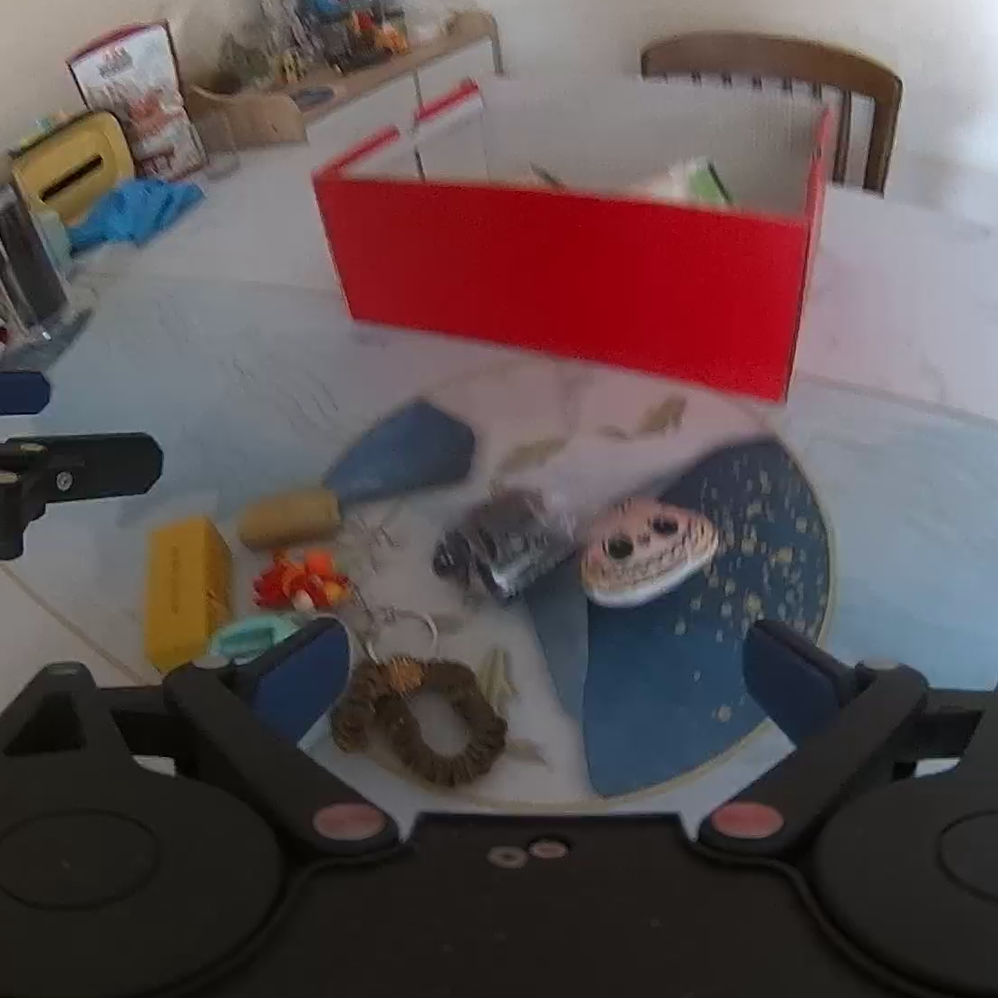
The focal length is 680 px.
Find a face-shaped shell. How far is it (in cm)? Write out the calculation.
Position in the image: (647, 548)
Edge pixels: (581, 577), (708, 518)
Apparent span = sqrt((708 - 581)^2 + (577 - 518)^2) = 140 px
Real span: about 5.4 cm
Distance from the camera = focal length * real span / apparent span = 680 * 5.4 / 140 = 26.2 cm
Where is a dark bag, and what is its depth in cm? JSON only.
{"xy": [506, 546], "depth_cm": 25.2}
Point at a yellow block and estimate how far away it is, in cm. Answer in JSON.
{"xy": [187, 589], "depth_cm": 25.2}
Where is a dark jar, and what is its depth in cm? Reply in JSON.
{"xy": [21, 265], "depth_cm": 44.7}
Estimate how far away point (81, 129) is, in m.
0.600
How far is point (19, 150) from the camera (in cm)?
53.7
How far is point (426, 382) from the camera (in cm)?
38.3
